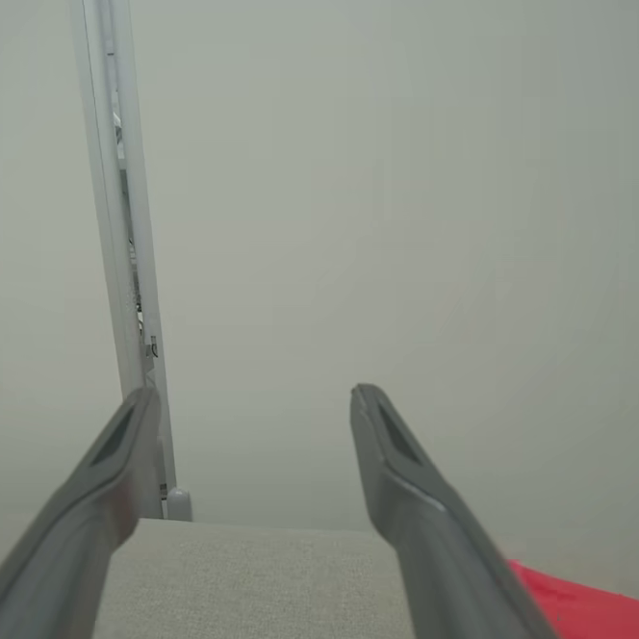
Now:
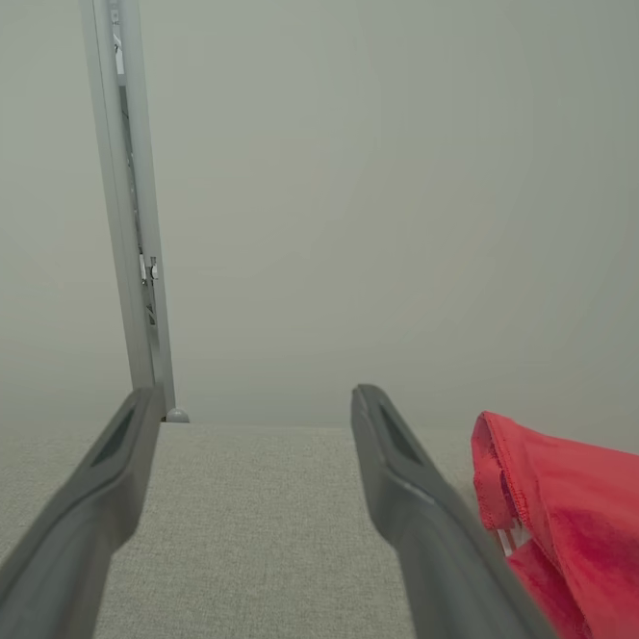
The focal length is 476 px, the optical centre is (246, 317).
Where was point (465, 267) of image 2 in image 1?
[481, 347]
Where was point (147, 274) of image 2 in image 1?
[147, 340]
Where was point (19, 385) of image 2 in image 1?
[22, 458]
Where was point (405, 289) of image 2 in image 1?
[417, 370]
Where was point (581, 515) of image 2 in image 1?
out of view
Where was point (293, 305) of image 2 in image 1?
[299, 384]
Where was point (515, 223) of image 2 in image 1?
[533, 303]
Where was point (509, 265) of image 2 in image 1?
[529, 346]
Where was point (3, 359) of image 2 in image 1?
[6, 432]
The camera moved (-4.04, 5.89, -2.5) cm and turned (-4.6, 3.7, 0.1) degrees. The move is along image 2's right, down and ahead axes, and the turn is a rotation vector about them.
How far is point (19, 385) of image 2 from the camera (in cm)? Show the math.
In image 1: (22, 458)
Lens distortion: small
Without the rotation = (22, 458) rotated by (4.6, -3.7, -0.1) degrees = (-11, 422)
Parallax in y = 422 - 385 = 37 px
Pixels from centre = 422 - 317 = 105 px
Depth = (focal length * move down - pixels from centre * move ahead) / parallax = (476 * 5.89 - 105 * (-2.5)) / 37 = (2803.64 - (-262.5)) / 37 = 3066.14 / 37 = 82.9 cm
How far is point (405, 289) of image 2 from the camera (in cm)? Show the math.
In image 1: (417, 370)
Lens distortion: small
Without the rotation = (417, 370) rotated by (4.6, -3.7, -0.1) degrees = (382, 331)
Parallax in y = 331 - 289 = 42 px
Pixels from centre = 331 - 317 = 14 px
Depth = (focal length * move down - pixels from centre * move ahead) / parallax = (476 * 5.89 - 14 * (-2.5)) / 42 = (2803.64 - (-35)) / 42 = 2838.64 / 42 = 67.6 cm
